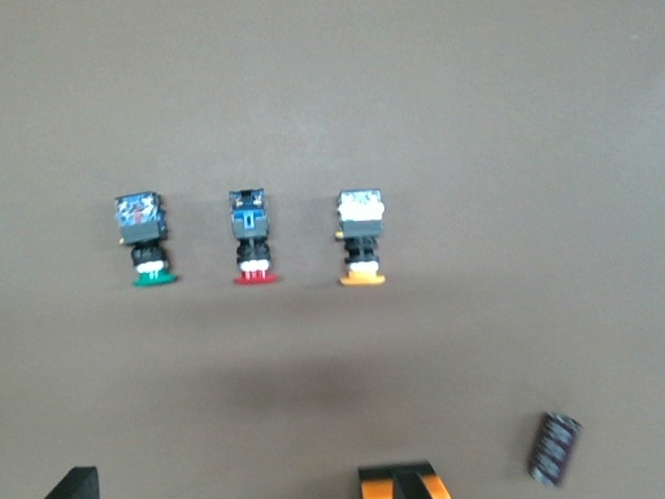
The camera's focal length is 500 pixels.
If the image is cropped to the columns between its right edge and the small black cylinder located at [556, 448]'s center, is the green button located at [144, 242]'s center inside the crop?
no
Which appears later when sweeping across the photo from right to left, the small black cylinder located at [556, 448] or the green button located at [144, 242]?
the green button
